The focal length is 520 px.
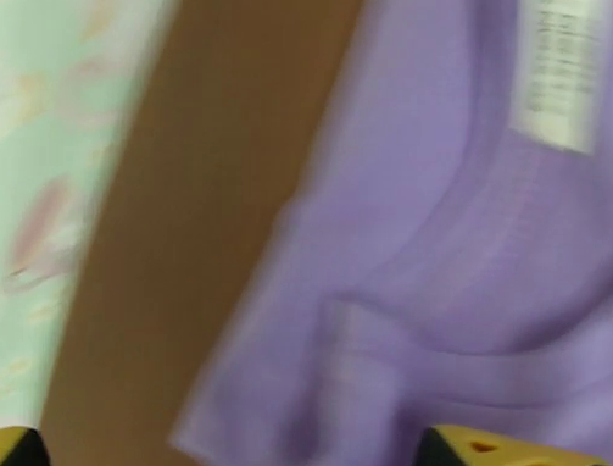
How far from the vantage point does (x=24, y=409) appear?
0.27m

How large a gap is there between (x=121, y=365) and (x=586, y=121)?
193mm

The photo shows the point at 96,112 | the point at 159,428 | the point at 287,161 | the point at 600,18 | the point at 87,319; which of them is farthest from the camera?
the point at 96,112

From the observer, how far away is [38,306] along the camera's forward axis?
0.26m

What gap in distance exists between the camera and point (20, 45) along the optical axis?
19.5 centimetres

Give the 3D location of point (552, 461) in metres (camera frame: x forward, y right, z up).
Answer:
(0.072, 0.043, -0.039)

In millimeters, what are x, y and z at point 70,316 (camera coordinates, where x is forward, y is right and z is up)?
(230, -114, -42)

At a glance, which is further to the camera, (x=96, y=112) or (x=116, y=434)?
(x=96, y=112)

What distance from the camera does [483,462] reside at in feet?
0.25

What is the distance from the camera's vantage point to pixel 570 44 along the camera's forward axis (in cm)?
8.8

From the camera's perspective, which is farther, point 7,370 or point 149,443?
point 7,370

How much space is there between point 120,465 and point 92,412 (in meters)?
0.03

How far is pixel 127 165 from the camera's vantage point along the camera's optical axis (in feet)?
0.70

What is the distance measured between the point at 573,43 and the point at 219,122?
13.1 cm

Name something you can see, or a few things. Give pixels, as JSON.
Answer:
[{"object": "shirt", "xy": [529, 240]}]

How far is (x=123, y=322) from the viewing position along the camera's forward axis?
0.673ft

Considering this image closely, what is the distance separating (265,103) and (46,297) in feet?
0.57

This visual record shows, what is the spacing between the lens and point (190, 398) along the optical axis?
18.0 centimetres
